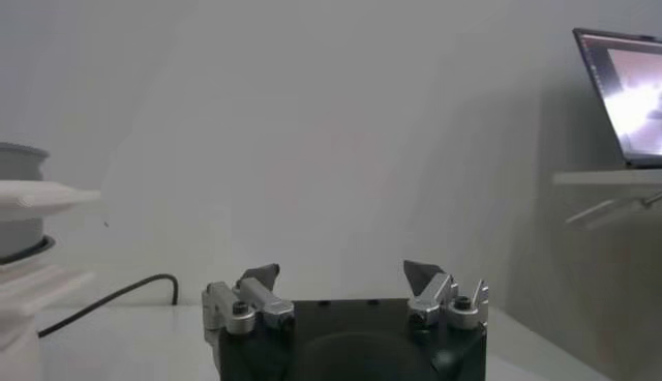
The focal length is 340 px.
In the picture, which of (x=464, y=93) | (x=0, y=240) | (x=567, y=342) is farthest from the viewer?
(x=567, y=342)

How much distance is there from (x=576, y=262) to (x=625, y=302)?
13.6 centimetres

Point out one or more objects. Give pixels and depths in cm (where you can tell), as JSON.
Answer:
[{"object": "steamer", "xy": [21, 208], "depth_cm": 18.5}, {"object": "laptop", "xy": [620, 94], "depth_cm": 52.7}, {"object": "cable", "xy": [114, 295]}]

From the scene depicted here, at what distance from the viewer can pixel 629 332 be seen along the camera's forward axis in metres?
0.66

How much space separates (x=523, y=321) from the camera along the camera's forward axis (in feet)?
2.08

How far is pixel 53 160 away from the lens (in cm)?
50.3

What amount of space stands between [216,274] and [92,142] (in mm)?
274

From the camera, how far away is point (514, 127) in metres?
0.61

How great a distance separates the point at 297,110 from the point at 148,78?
0.23 meters

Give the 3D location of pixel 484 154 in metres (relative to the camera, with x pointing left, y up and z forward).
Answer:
(-0.269, 0.074, 0.603)

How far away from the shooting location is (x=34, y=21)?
49.8cm

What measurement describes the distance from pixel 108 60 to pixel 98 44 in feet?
0.09

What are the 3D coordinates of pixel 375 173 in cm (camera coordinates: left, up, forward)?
(-7.2, 3.9, 57.4)

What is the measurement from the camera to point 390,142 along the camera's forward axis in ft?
1.89

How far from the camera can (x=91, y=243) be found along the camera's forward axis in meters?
0.51

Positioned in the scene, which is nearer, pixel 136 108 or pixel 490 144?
pixel 136 108

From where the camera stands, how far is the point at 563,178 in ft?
1.69

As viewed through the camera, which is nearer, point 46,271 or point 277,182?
point 46,271
